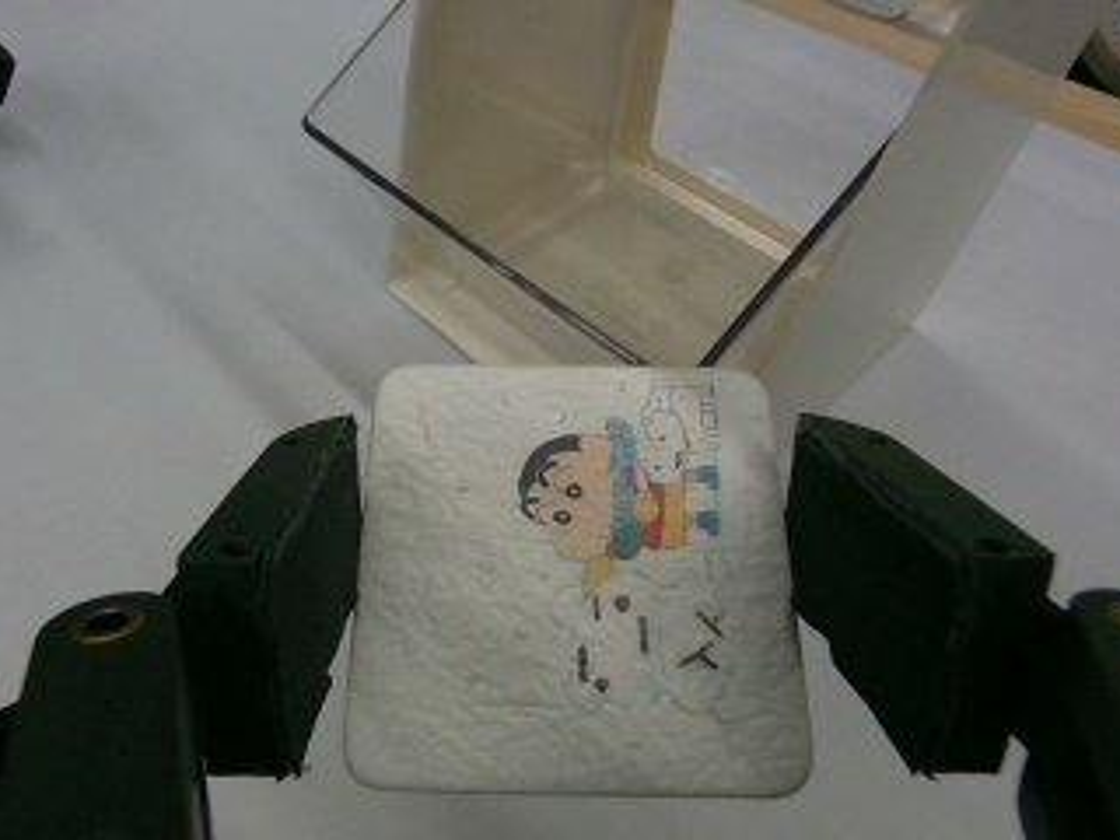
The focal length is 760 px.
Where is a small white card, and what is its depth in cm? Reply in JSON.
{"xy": [575, 649], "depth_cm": 8.3}
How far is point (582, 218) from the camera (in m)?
0.29
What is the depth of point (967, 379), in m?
0.25
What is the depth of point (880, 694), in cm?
7.5
